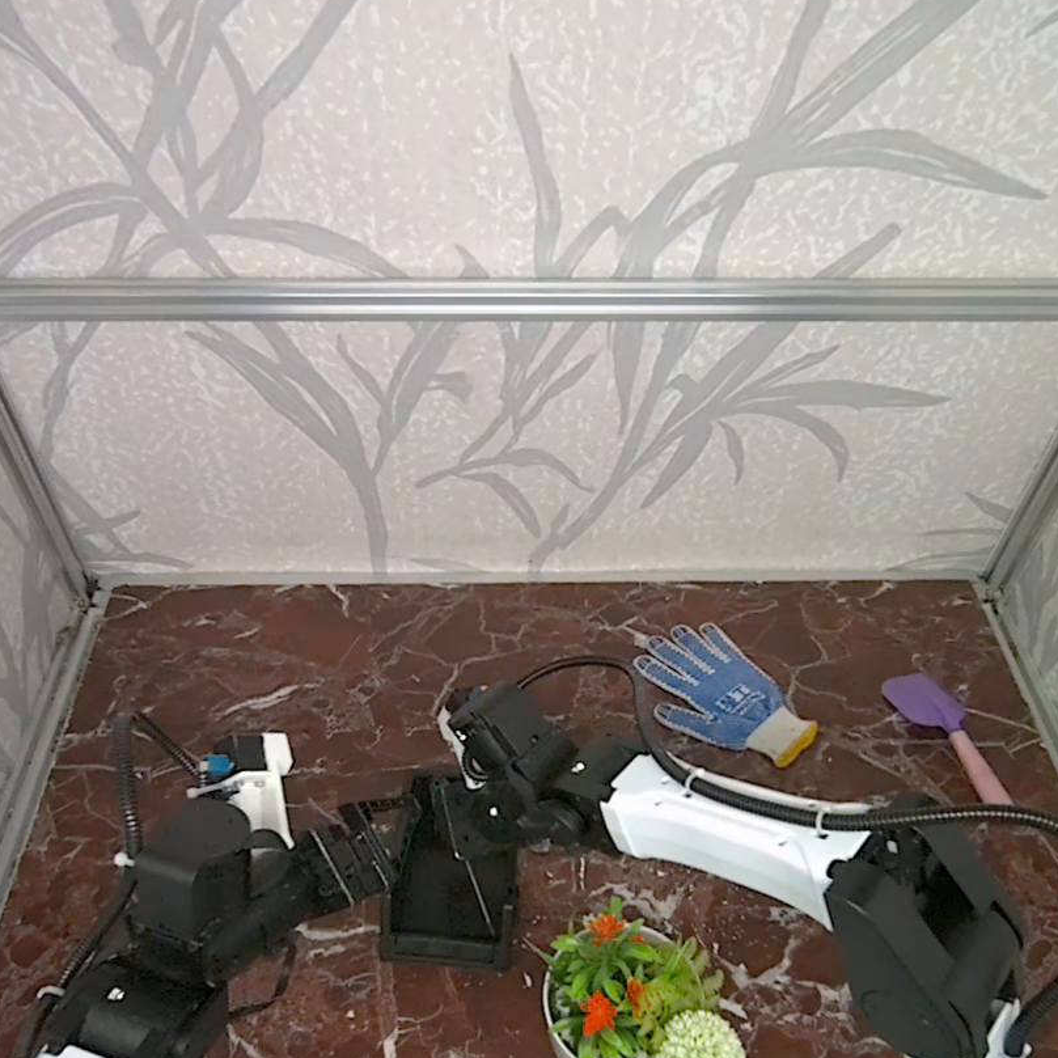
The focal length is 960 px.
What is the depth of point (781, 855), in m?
0.56
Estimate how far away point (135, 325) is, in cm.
100.1
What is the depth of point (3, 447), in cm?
106.6
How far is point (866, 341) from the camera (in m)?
1.03
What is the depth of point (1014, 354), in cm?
103.8
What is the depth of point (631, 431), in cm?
112.3
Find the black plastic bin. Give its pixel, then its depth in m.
(449, 902), 0.967 m
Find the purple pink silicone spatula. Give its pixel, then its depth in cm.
(918, 695), 111.2 cm
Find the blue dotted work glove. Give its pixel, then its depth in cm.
(735, 705), 110.8 cm
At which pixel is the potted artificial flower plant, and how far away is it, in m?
(629, 1018), 0.724 m
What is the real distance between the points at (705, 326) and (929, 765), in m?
0.54
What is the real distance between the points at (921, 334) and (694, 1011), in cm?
74.7
